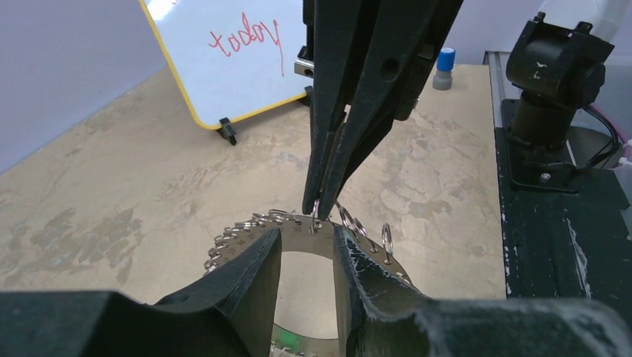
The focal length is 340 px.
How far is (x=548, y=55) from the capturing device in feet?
1.099

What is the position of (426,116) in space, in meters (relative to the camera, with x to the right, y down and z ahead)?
(0.172, -0.096, 0.517)

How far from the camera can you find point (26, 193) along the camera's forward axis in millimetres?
477

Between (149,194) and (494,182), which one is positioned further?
(149,194)

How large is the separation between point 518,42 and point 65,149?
2.200ft

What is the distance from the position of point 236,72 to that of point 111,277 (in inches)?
12.70

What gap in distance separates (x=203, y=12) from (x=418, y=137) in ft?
1.198

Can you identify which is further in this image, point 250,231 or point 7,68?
point 7,68

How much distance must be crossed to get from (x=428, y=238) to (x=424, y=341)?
33.8 centimetres

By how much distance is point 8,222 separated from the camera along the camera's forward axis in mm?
436

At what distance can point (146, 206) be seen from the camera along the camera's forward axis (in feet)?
1.410

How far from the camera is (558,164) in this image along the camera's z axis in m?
0.385

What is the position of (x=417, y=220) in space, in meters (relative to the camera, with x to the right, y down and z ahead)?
(0.111, 0.046, 0.366)

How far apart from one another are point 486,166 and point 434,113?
0.453 ft

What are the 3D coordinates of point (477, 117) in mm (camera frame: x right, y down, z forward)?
(246, -93, 500)

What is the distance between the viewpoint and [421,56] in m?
0.165

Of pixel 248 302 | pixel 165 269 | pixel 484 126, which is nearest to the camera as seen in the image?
pixel 248 302

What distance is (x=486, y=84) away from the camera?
0.572 metres

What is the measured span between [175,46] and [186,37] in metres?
0.022

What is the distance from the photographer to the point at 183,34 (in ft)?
1.590

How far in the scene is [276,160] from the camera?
0.474 metres

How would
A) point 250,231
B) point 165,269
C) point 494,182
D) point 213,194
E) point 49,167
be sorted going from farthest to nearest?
point 49,167 → point 213,194 → point 494,182 → point 165,269 → point 250,231

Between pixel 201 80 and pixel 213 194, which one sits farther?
pixel 201 80
